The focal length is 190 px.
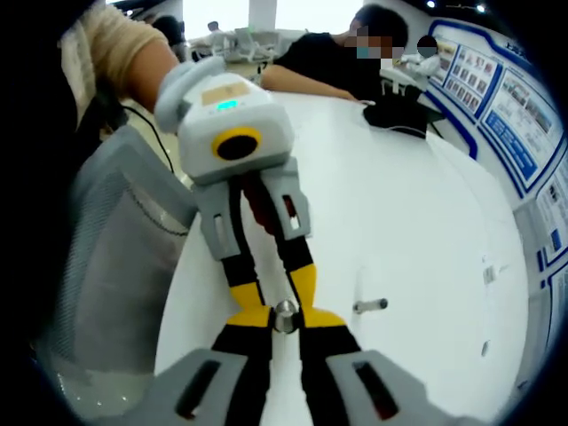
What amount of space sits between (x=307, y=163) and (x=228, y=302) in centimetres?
24.9

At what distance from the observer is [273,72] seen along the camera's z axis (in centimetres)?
44.5

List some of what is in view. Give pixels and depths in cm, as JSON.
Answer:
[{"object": "person", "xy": [319, 67], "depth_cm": 46.6}]

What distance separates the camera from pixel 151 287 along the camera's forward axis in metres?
0.208

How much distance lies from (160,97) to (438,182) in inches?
20.46

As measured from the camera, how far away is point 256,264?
0.724 feet

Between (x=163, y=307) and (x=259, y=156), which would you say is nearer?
(x=259, y=156)

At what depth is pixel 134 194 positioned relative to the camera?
7.57 inches

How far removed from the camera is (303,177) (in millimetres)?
297

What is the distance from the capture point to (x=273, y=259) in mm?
226

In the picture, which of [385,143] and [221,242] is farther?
[385,143]

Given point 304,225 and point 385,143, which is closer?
point 304,225

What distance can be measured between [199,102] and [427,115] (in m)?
0.578

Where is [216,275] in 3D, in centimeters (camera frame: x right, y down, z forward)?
(-8.7, 6.9, 20.8)

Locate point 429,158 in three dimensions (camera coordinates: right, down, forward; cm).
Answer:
(39.5, -16.9, 38.8)

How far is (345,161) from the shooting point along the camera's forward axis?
1.079ft

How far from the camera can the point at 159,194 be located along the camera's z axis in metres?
0.201

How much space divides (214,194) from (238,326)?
95mm
